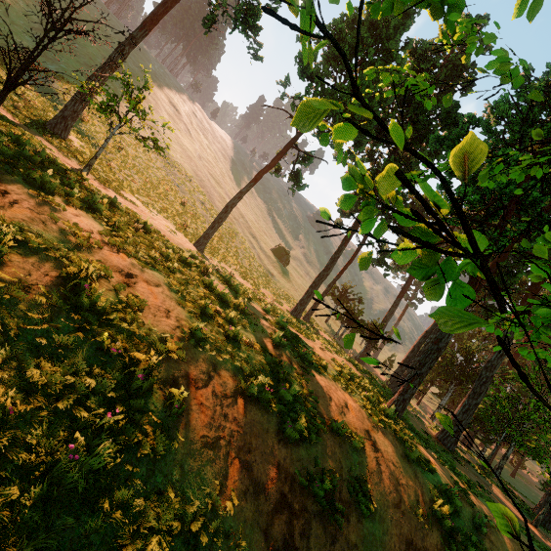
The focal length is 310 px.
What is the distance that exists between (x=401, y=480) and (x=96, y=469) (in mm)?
8496

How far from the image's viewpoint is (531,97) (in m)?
3.84

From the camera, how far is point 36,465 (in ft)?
12.6

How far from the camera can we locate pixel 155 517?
452 cm

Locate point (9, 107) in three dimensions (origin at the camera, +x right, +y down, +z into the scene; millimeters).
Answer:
(-12898, -8135, 15544)

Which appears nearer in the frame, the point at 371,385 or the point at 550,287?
the point at 550,287

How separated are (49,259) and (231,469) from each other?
5.41 m

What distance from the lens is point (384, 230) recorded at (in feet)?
8.55

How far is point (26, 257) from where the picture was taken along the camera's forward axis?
5.90 meters

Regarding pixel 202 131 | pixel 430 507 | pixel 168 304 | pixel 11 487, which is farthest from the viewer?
pixel 202 131

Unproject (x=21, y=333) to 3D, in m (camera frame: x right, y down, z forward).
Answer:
(-3.70, 0.85, 4.67)

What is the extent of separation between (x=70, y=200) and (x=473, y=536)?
14957mm

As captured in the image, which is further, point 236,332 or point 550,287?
point 236,332

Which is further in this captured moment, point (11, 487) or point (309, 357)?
point (309, 357)

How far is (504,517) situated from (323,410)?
25.4 feet

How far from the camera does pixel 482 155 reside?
1.75 metres

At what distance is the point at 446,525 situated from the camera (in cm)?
861

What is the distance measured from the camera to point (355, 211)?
32.7 meters

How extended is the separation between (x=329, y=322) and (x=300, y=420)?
4458 cm

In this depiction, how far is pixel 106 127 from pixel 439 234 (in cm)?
3266

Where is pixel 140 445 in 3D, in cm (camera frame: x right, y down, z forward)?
(-213, 269, 501)

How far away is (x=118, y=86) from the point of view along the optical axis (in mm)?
41867

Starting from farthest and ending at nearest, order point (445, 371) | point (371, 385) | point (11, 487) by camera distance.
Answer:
point (445, 371) > point (371, 385) > point (11, 487)
